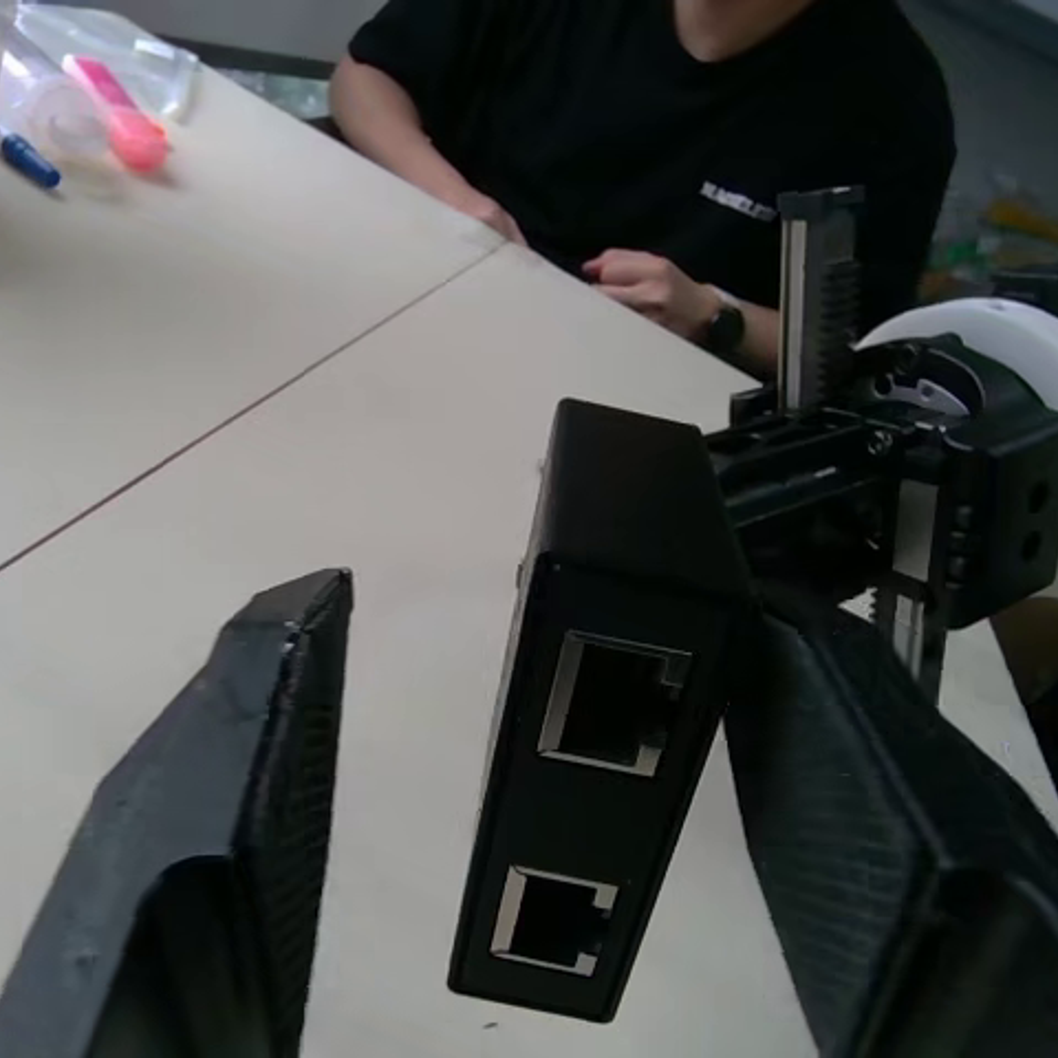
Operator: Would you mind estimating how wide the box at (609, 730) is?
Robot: Looks like 2.2 cm.
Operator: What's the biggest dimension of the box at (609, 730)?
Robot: I'd guess 7.6 cm.
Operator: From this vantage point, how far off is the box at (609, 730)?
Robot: Estimated at 8.9 cm.
